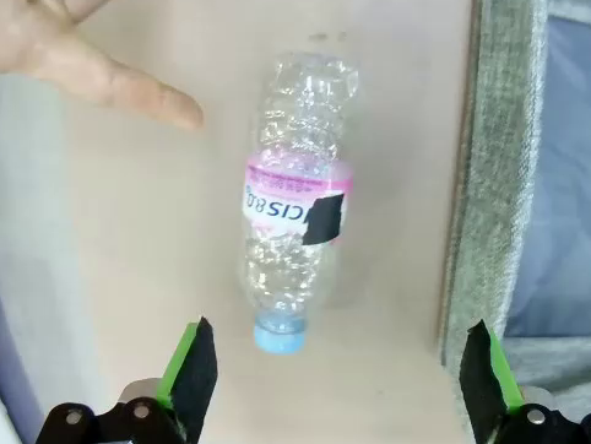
1. Is point (583, 169) farther from the camera than point (515, 256)? True or false?
True
2. Estimate the distance that separates point (583, 169) and point (15, 420).
2431 millimeters
3. What is the range offset of point (462, 432) behind point (451, 272)?
Estimated 56 millimeters.
4. If I'm looking through this camera, how far away is point (456, 308)?
That's 245 millimeters.
5. How far away does point (456, 259) sit from the point where this was shot?
258 millimeters or so.
6. What's the distance from my viewpoint to point (15, 420)?
Around 1768 millimeters.
